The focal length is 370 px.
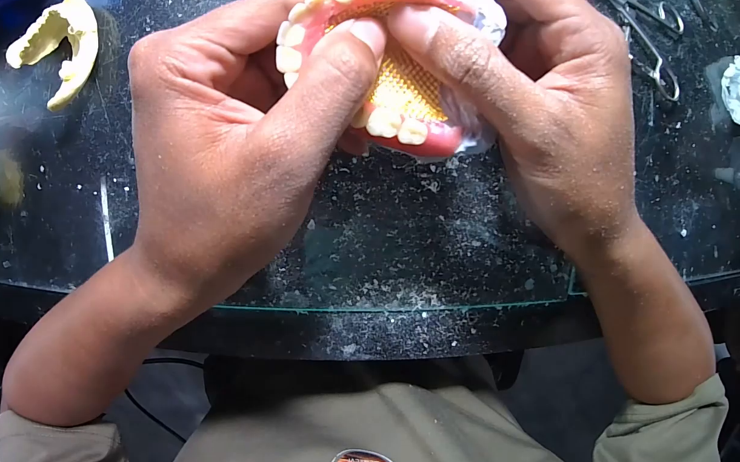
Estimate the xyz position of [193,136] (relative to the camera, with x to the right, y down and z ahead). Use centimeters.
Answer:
(-4.6, -2.5, 8.7)

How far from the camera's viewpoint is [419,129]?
11.4cm

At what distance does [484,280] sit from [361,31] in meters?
0.15

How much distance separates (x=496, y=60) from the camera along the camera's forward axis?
9.8 cm

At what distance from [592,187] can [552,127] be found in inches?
1.04

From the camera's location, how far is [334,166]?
0.604 ft

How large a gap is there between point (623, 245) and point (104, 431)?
0.31m

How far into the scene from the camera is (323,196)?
0.19 m

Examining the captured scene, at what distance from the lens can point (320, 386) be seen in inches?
11.31

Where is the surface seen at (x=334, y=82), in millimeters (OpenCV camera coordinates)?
(-9, -38, 90)

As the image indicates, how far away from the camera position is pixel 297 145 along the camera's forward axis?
0.09 m

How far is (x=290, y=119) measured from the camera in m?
0.09

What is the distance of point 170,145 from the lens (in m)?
0.09

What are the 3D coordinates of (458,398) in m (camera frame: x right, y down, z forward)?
(0.074, 0.135, 0.276)

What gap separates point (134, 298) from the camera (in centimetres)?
11.3
